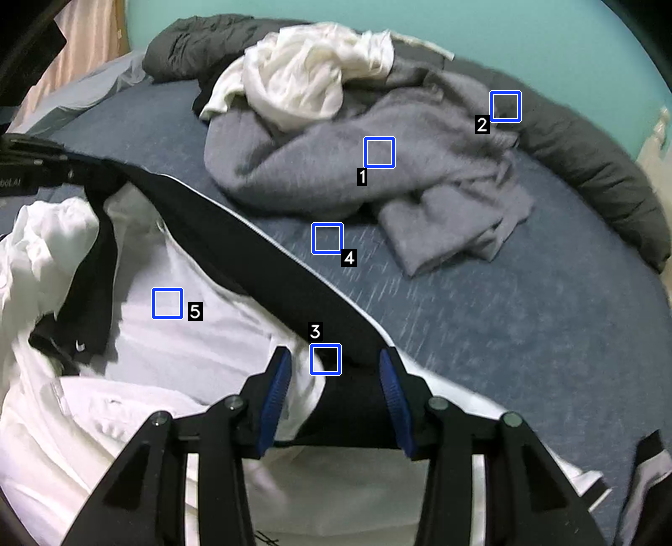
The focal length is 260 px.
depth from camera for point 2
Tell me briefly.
The camera is separated from point 2 by 329 millimetres.

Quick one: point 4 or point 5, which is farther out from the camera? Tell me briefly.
As for point 5 and point 4, the farther away is point 4.

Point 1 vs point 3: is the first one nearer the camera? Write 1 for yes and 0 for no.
0

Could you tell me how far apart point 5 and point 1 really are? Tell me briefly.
Point 5 and point 1 are 184 millimetres apart.

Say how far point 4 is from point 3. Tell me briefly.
From point 4 to point 3 it is 94 millimetres.

